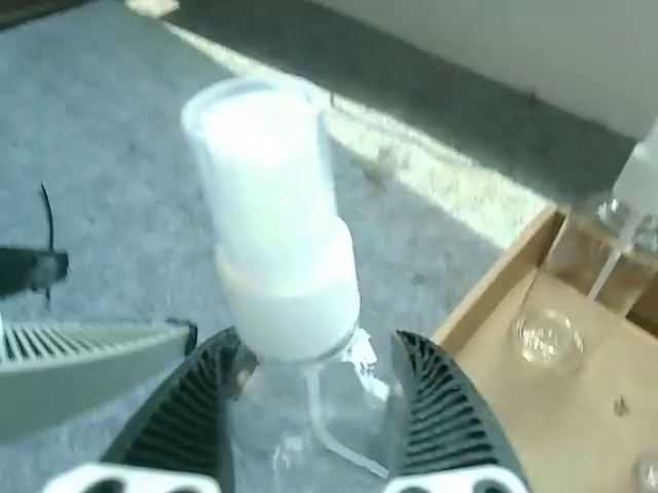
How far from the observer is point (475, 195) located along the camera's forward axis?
331 millimetres

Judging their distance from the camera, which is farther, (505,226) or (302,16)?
(302,16)

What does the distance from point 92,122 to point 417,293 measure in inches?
11.97

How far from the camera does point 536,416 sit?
0.753ft

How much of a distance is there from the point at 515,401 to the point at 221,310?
0.17m

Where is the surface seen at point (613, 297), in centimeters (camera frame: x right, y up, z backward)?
(11.6, -2.2, -19.8)

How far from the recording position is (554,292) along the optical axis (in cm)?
21.7

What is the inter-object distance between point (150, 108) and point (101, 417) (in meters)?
0.27

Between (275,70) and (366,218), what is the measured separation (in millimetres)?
207

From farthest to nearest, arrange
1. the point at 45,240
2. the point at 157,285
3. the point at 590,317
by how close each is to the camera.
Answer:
the point at 45,240
the point at 157,285
the point at 590,317

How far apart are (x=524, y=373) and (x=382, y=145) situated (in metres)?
0.20

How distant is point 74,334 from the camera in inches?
5.08

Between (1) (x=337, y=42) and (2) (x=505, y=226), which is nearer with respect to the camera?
(2) (x=505, y=226)

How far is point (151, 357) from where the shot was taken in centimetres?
14.1

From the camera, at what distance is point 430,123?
38.5cm

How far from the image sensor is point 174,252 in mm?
298

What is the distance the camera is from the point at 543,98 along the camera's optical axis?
1.332 feet

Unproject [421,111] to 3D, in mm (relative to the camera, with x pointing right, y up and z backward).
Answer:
(68, 115, -395)

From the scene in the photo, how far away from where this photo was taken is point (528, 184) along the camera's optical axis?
33.8 centimetres

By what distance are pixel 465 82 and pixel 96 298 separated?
1.142 feet

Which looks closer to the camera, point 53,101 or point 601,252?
point 601,252

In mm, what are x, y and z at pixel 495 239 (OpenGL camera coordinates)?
(101, 4, -304)

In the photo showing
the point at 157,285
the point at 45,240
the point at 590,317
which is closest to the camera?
the point at 590,317
